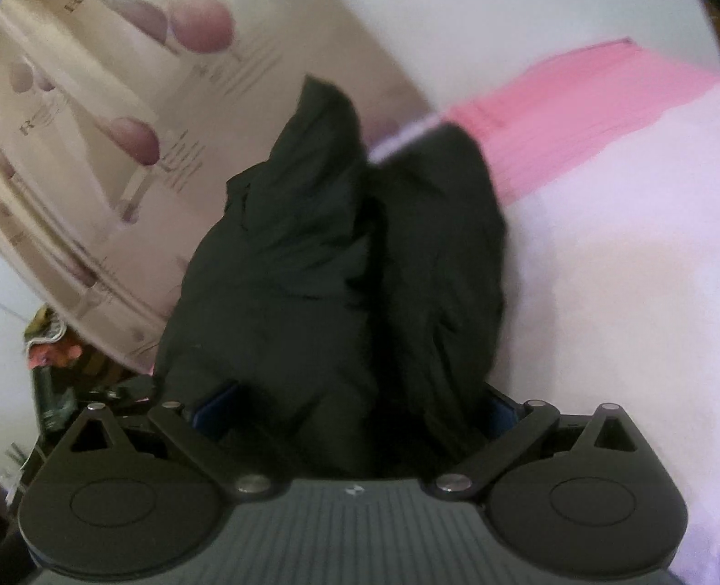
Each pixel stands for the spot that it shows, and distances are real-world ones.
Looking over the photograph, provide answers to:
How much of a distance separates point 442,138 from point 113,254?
96.2cm

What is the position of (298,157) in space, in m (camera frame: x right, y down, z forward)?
(-0.029, -0.065, 0.153)

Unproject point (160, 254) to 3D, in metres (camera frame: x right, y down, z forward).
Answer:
(-0.560, -0.111, 0.841)

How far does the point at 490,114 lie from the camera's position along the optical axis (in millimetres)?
353

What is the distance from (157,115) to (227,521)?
0.73 m

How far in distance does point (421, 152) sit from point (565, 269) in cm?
10.4

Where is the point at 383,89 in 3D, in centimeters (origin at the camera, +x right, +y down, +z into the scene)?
(3.8, -33.1, 48.6)

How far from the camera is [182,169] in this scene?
1.973ft

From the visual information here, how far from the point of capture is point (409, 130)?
51.6 centimetres

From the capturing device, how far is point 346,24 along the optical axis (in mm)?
417

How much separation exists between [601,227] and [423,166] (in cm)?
11.0

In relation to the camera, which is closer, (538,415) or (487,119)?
(538,415)

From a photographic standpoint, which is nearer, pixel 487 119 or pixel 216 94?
pixel 487 119

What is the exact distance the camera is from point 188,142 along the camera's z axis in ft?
1.87

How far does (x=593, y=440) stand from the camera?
0.07 meters

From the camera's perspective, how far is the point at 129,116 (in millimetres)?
506

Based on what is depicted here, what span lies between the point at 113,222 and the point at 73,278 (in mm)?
323

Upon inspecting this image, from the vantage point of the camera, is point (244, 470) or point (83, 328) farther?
point (83, 328)

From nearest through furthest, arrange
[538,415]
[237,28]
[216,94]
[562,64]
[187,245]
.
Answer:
[538,415]
[562,64]
[237,28]
[216,94]
[187,245]

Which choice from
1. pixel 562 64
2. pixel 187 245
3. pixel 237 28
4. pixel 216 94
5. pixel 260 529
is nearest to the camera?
pixel 260 529

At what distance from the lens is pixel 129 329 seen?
1110 mm

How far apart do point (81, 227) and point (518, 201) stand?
3.402 ft

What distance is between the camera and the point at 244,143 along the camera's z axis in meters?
0.58
